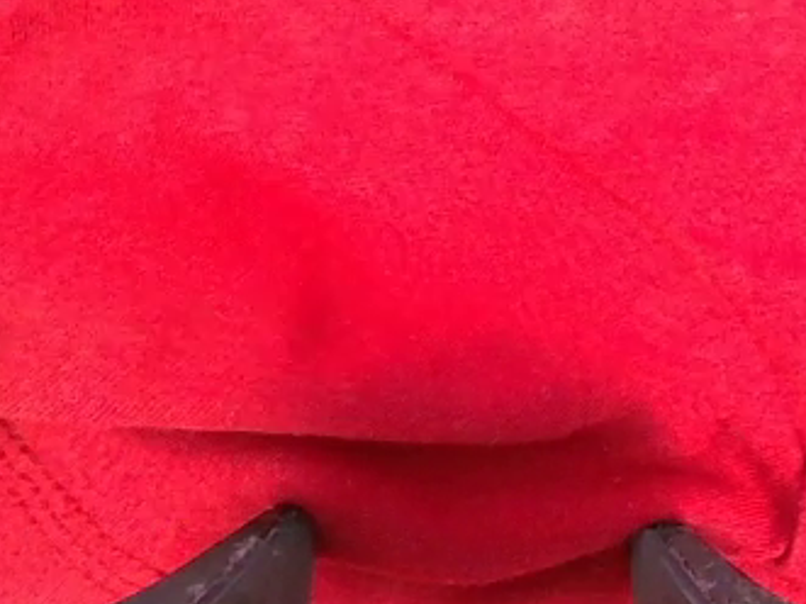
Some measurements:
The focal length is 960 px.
[request] Say how far the tool tip is from the red cloth seen at (497,135).
[reply] About 5.8 centimetres.
